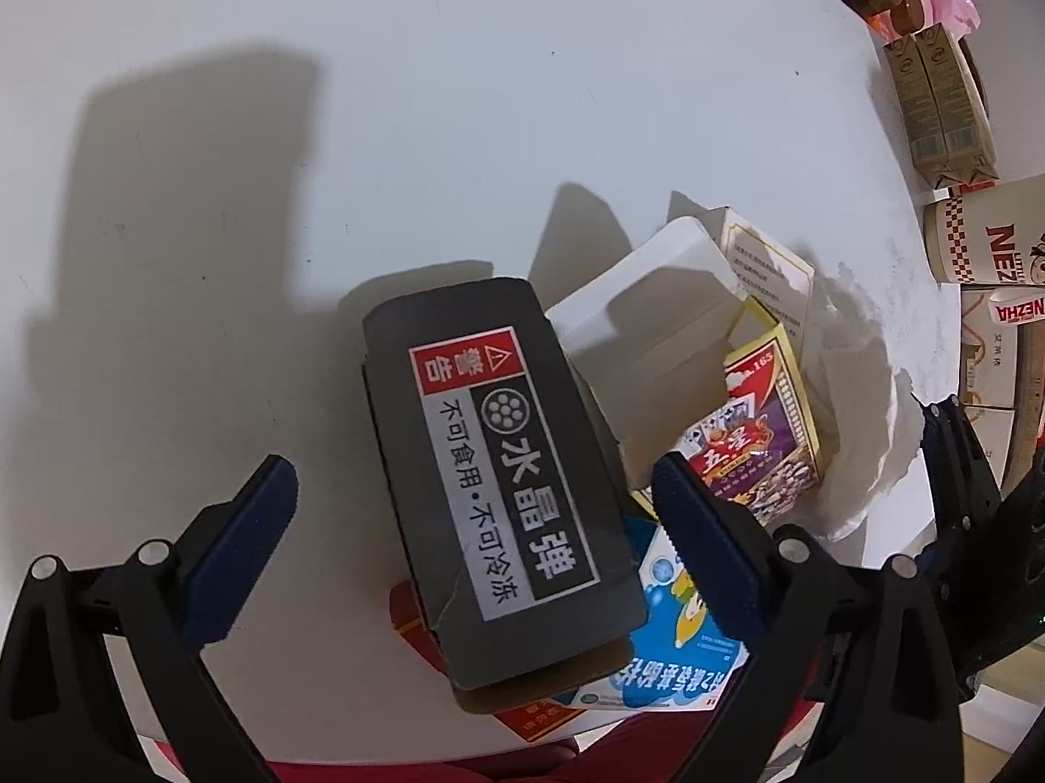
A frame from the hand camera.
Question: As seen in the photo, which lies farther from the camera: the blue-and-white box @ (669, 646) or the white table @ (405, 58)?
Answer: the white table

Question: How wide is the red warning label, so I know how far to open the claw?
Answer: 2.7 cm

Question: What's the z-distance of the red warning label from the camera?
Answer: 10.0 cm

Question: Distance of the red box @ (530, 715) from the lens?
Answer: 11.8 cm

